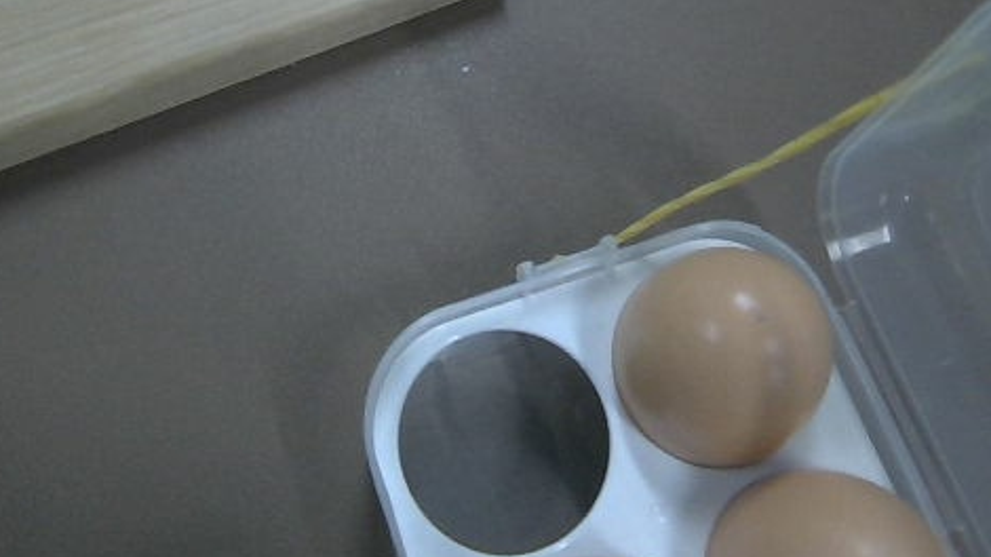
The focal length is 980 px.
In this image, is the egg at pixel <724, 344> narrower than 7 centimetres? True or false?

true

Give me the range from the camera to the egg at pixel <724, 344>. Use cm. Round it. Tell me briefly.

In this image, the depth of the egg at pixel <724, 344> is roughly 18 centimetres.

